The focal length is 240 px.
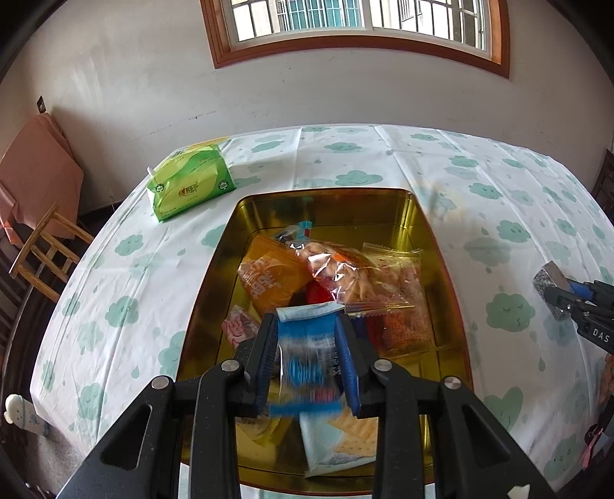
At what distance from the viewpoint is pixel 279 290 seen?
0.591 ft

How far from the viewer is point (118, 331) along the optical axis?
0.199 m

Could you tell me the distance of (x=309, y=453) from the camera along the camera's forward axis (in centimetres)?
10.9

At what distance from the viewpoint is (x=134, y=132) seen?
107.1 centimetres

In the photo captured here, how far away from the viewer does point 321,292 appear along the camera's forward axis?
17.7cm

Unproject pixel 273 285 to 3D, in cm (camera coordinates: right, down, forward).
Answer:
(-2.5, 1.9, 18.0)

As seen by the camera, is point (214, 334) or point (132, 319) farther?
point (132, 319)

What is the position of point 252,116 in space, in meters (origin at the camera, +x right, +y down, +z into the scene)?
(-0.278, -0.752, 1.044)

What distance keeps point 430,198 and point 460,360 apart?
0.233 metres

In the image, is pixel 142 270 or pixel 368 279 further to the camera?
pixel 142 270

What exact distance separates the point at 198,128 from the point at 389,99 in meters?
1.035

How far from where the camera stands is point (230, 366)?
74 mm

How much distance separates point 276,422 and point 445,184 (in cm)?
36.3

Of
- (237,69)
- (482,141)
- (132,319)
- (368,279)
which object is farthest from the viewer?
(237,69)

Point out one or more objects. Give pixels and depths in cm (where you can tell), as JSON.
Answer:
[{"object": "open gold-lined toffee tin", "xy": [215, 276], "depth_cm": 18.0}, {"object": "pink packet", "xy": [240, 326], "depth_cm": 15.7}, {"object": "wooden chair", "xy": [42, 253]}, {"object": "cracker pack", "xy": [342, 440], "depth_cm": 11.2}, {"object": "green tissue pack", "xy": [189, 182], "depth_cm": 30.2}, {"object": "orange bag", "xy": [268, 276], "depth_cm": 18.1}]

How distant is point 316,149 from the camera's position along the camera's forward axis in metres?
0.402

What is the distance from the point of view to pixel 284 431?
5.29 inches

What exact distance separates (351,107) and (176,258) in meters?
1.100
